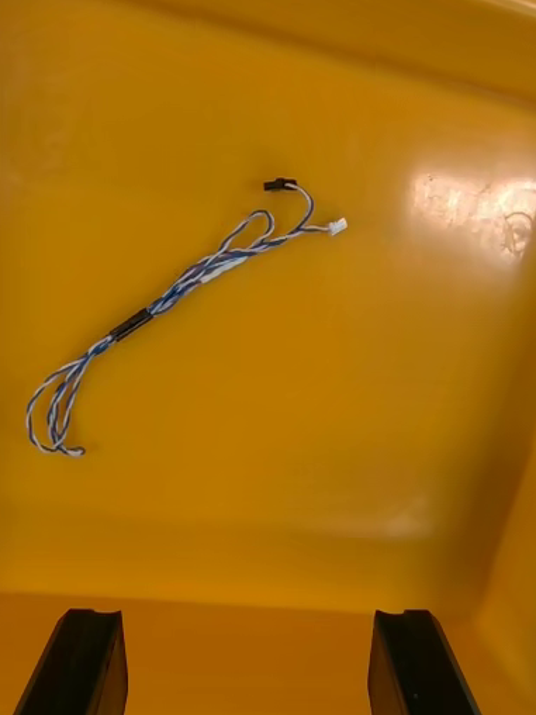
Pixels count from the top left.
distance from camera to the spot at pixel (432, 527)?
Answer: That's 0.300 m.
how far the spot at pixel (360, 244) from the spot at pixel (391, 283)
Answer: I get 0.024 m.
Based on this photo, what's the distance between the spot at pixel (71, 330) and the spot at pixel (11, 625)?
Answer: Somewhere around 0.139 m.
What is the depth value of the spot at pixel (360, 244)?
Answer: I'd say 0.251 m.
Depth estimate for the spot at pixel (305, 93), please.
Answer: 0.230 m from the camera.
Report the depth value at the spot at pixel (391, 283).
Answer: Somewhere near 0.258 m.
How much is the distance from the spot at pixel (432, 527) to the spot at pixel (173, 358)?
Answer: 0.167 m or so.
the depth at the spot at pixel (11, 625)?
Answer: It's 0.249 m away.
